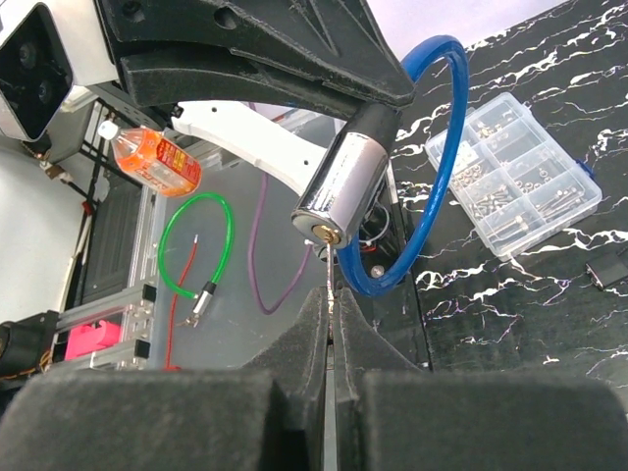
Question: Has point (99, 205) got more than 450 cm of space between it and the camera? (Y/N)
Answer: N

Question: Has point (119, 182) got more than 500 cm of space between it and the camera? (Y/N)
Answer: N

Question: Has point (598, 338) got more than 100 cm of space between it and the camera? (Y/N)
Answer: N

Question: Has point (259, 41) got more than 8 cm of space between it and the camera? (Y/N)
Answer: Y

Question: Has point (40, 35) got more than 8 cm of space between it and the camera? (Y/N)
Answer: Y

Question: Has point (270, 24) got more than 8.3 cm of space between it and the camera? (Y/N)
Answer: Y

